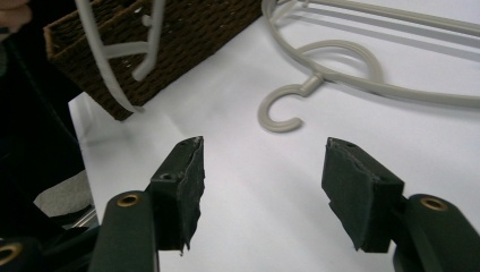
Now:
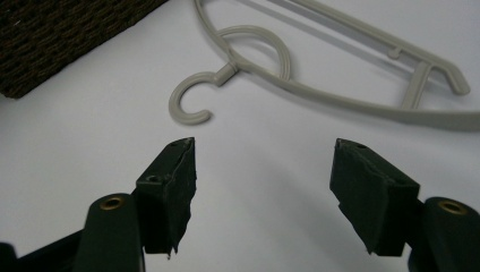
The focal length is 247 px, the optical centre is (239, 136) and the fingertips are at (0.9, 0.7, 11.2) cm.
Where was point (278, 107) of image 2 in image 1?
[371, 111]
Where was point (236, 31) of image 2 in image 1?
[314, 47]
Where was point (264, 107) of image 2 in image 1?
[356, 111]
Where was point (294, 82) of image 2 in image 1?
[382, 83]
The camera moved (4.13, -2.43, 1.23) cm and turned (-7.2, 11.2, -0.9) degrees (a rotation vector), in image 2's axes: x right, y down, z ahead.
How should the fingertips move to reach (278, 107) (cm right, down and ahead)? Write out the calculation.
Match in image 1: (371, 111)
Lens distortion: small
Corrected for the turn = (371, 111) rotated by (7.2, -11.2, 0.9) degrees = (317, 84)
Disparity in x = 317 - 278 = 39 px
Pixels from centre = 317 - 239 = 78 px
Depth = (focal length * move right - pixels from centre * move ahead) / disparity = (247 * 4.13 - 78 * 1.23) / 39 = (1020.11 - 95.94) / 39 = 924.17 / 39 = 23.7 cm
Right of the camera = (x - centre x) * depth / focal length = (278 - 239) * 23.7 / 247 = 3.7 cm
Down from the camera = (y - centre y) * depth / focal length = (107 - 136) * 23.7 / 247 = -2.8 cm
From the fingertips = (right, down, depth) - fingertips = (3.7, -2.8, 23.7) - (0.9, 0.7, 11.2) = (2.8, -3.5, 12.5) cm
Is that point where the fingertips would close? no
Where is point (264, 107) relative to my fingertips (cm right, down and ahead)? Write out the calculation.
Match in image 1: (356, 111)
Lens distortion: small
Corrected for the turn = (356, 111) rotated by (7.2, -11.2, 0.9) degrees = (303, 83)
Disparity in x = 303 - 264 = 39 px
Pixels from centre = 303 - 239 = 64 px
Depth = (focal length * move right - pixels from centre * move ahead) / disparity = (247 * 4.13 - 64 * 1.23) / 39 = (1020.11 - 78.72) / 39 = 941.39 / 39 = 24.1 cm
Right of the camera = (x - centre x) * depth / focal length = (264 - 239) * 24.1 / 247 = 2.4 cm
Down from the camera = (y - centre y) * depth / focal length = (107 - 136) * 24.1 / 247 = -2.8 cm
From the fingertips = (right, down, depth) - fingertips = (2.4, -2.8, 24.1) - (0.9, 0.7, 11.2) = (1.5, -3.5, 12.9) cm
Is that point where the fingertips would close? no
